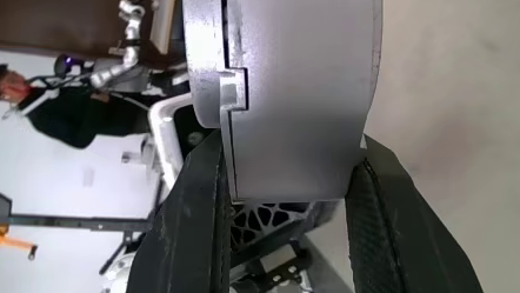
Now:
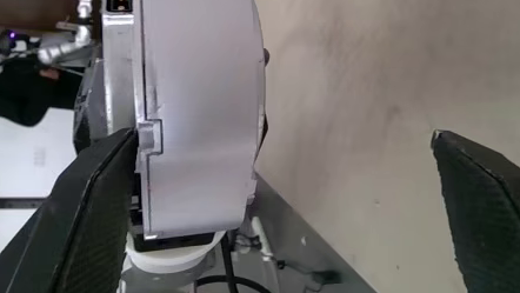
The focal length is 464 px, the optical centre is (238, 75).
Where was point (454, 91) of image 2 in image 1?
[458, 149]
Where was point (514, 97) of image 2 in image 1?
[508, 160]
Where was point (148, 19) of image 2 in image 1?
moved
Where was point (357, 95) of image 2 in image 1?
hidden
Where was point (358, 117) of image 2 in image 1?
hidden
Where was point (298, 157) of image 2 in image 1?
hidden
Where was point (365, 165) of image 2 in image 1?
hidden
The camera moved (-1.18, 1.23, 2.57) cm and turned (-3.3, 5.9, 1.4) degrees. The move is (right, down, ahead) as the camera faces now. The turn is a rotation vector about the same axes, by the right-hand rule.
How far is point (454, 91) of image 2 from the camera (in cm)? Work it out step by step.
Same point in image 1: (458, 149)
Lens distortion: small
Without the rotation = (458, 149) rotated by (3.3, -5.9, -1.4) degrees = (402, 115)
Parallax in x = 402 - 454 = -52 px
Pixels from centre = 402 - 238 = 164 px
Depth = (focal length * move right - pixels from centre * move ahead) / parallax = (464 * (-1.18) - 164 * 2.57) / (-52) = (-547.52 - 421.48) / (-52) = -969 / (-52) = 18.6 cm
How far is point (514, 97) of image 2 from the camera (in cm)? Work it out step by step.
Same point in image 1: (508, 160)
Lens distortion: small
Without the rotation = (508, 160) rotated by (3.3, -5.9, -1.4) degrees = (447, 123)
Parallax in x = 447 - 514 = -67 px
Pixels from centre = 447 - 238 = 209 px
Depth = (focal length * move right - pixels from centre * move ahead) / parallax = (464 * (-1.18) - 209 * 2.57) / (-67) = (-547.52 - 537.13) / (-67) = -1084.65 / (-67) = 16.2 cm
